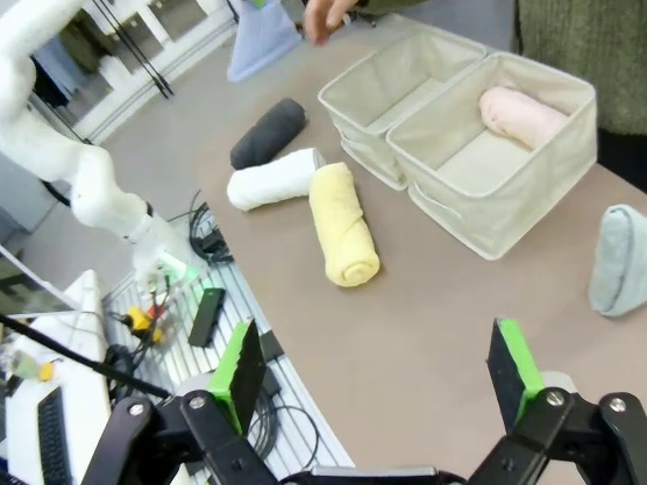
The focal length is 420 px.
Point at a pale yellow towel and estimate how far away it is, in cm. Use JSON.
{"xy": [352, 261], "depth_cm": 62.6}
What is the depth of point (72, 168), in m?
0.772
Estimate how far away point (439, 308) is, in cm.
60.4
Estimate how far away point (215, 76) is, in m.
3.509
